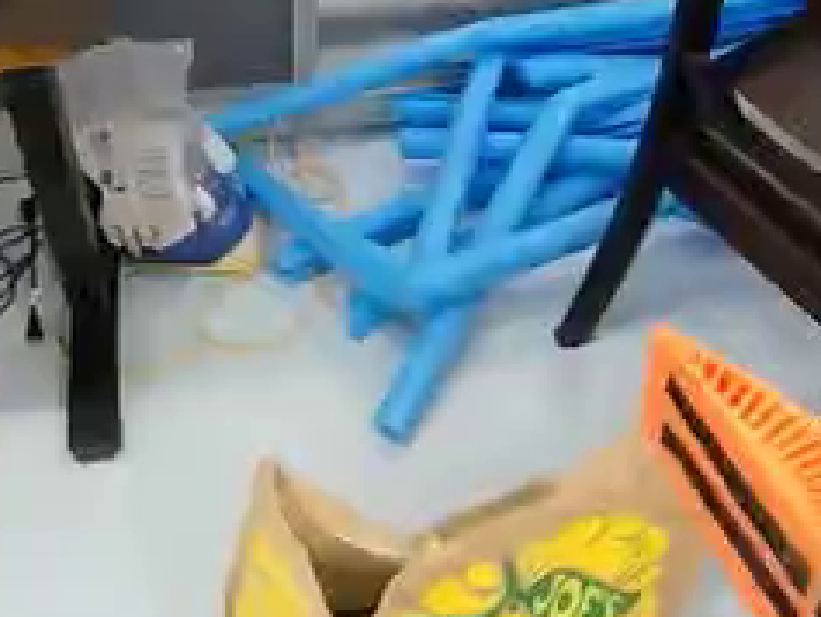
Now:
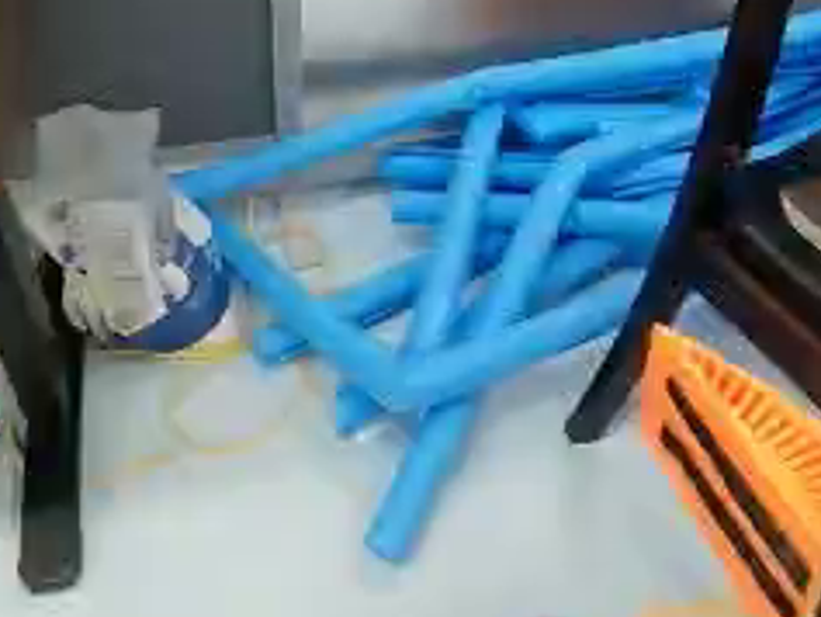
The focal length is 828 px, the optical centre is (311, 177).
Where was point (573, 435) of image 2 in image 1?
[561, 339]
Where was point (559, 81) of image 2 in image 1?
[551, 32]
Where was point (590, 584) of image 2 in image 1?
[574, 461]
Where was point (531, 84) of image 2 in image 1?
[526, 35]
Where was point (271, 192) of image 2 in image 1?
[290, 136]
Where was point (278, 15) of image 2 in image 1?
out of view
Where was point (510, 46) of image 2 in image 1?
out of view
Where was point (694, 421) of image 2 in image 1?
on the gripper
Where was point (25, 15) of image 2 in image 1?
out of view
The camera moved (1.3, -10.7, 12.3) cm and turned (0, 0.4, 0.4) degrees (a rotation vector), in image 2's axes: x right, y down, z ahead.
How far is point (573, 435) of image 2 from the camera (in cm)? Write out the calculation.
In image 1: (561, 339)
Lens distortion: small
Without the rotation = (561, 339) rotated by (0, -0.4, -0.4) degrees = (556, 337)
Parallax in y = 337 - 435 = -98 px
Pixels from centre = 337 - 177 = 160 px
Depth = (focal length * move down - pixels from centre * move ahead) / parallax = (828 * (-10.7) - 160 * 12.3) / (-98) = (-8859.6 - 1968) / (-98) = -10827.6 / (-98) = 110.5 cm
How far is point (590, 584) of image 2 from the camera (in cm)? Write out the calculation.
In image 1: (574, 461)
Lens distortion: small
Without the rotation = (574, 461) rotated by (0, -0.4, -0.4) degrees = (570, 459)
Parallax in y = 459 - 584 = -125 px
Pixels from centre = 459 - 177 = 282 px
Depth = (focal length * move down - pixels from centre * move ahead) / parallax = (828 * (-10.7) - 282 * 12.3) / (-125) = (-8859.6 - 3468.6) / (-125) = -12328.2 / (-125) = 98.6 cm
